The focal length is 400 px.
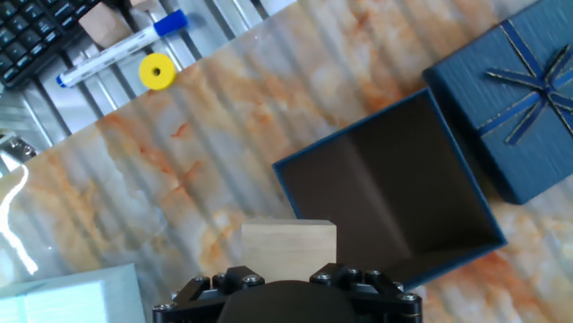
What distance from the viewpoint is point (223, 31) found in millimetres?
413

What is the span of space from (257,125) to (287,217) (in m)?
0.099

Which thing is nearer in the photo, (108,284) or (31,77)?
(108,284)

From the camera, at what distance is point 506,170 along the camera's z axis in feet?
1.206

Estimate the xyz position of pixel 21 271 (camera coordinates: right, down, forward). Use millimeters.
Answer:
(-287, 111, 432)

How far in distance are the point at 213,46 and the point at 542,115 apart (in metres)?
0.318

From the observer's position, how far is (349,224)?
0.408 meters

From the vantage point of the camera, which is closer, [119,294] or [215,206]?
[119,294]

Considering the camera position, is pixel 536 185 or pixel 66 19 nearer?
pixel 536 185

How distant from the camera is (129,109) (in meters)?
0.420

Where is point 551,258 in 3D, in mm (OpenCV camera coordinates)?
(258, 90, 399)

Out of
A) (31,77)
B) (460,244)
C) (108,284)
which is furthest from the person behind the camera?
(31,77)

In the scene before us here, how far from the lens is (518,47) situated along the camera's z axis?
363mm

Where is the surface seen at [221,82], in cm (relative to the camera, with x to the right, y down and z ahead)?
(-7.0, -8.6, 41.4)

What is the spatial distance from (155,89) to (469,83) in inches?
11.90

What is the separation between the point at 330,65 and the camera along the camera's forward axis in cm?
40.7

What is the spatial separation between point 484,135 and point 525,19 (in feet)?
0.356

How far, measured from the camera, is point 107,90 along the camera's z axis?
0.423 meters

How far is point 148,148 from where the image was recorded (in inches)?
16.55

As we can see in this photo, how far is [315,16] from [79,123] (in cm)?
26.9

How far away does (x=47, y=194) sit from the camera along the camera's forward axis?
16.85 inches

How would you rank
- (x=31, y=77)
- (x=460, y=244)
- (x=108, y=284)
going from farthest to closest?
(x=31, y=77)
(x=460, y=244)
(x=108, y=284)

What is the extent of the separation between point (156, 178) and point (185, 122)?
0.066 meters
